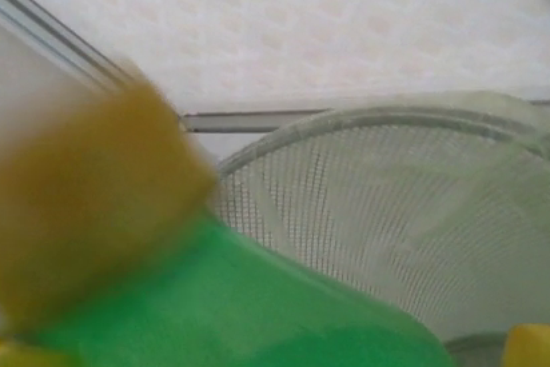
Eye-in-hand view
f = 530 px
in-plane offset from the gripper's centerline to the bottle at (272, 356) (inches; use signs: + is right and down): [-0.1, +0.0]
